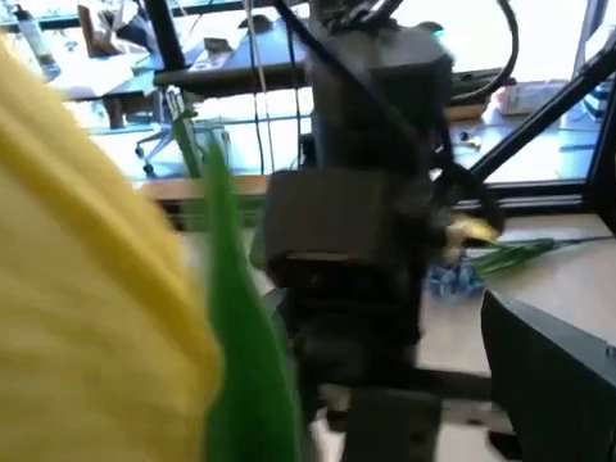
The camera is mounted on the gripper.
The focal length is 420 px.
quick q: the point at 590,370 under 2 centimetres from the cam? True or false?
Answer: false
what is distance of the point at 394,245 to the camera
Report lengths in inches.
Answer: 5.1 inches
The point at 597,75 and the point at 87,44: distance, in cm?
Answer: 258.2 centimetres
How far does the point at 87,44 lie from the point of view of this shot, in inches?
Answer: 93.6 inches
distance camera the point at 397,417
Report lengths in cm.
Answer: 14.2 centimetres
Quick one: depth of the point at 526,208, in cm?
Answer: 58.5 centimetres
